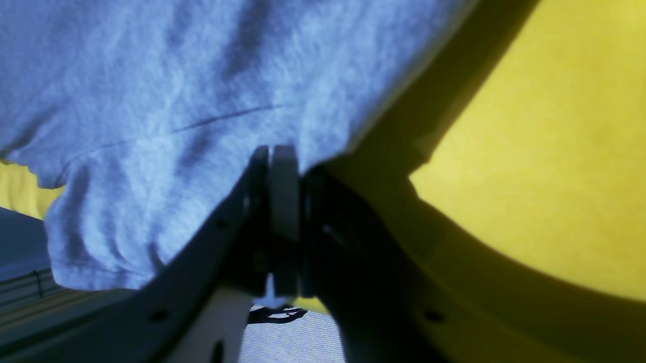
So how far away from us is the point at column 185, row 14 in this picture (inches)?
About 5.5 inches.
Less than 4.4 inches from the camera: is that where the point at column 18, row 32 is? (yes/no)
No.
What depth does the camera see the point at column 159, row 80 at (inches)?
It's about 6.0 inches away.
Estimate depth: the point at column 486, row 48. I need it in inches.
3.3 inches, roughly.
How far is the point at column 419, row 137 from me, looking through this camera (inches)?
About 3.7 inches from the camera.
Judging from the image, how far is the point at column 513, row 66 from the point at column 18, row 32 (inches)?
Around 12.2 inches.
What is the depth value of the point at column 513, row 66 (inches)?
That's 3.3 inches.
Range to the point at column 547, row 260 (inches)?
3.4 inches from the camera.
